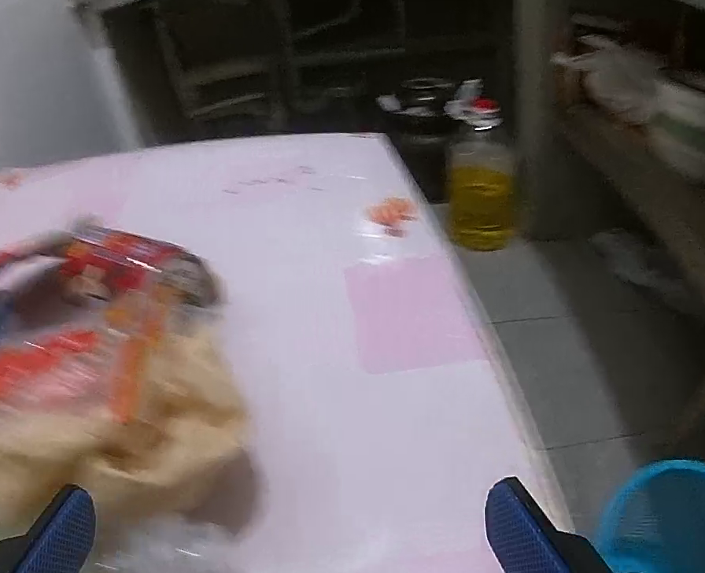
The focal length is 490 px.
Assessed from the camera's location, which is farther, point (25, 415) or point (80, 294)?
point (80, 294)

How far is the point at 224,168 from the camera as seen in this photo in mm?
488

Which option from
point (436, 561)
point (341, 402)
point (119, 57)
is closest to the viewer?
point (436, 561)

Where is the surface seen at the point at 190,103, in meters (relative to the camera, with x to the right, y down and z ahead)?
(-0.543, -0.660, 1.553)

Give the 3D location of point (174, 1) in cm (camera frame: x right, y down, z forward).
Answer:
(-53.1, -94.7, 129.8)

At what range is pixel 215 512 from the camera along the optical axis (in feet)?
0.664

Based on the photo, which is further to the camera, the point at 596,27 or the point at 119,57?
the point at 119,57

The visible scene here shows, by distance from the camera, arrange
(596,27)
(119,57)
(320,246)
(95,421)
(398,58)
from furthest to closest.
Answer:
(398,58)
(119,57)
(596,27)
(320,246)
(95,421)

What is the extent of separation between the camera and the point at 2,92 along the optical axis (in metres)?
0.658

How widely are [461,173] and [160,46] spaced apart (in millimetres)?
1031

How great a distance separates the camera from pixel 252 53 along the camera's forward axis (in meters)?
1.461

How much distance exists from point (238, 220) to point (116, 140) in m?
0.977

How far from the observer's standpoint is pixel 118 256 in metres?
0.267

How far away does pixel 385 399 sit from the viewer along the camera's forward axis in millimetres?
249

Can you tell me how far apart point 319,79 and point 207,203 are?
3.746 feet

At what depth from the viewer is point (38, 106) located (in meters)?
0.774

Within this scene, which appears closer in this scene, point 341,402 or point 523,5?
point 341,402

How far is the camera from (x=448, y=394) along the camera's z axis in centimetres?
24.9

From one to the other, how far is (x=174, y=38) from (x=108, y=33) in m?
0.431

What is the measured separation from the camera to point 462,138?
3.439 ft

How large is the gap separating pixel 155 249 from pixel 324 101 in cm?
132.4

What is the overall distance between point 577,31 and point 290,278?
2.815 feet

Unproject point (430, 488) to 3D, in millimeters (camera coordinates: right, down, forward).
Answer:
(38, 91, 207)
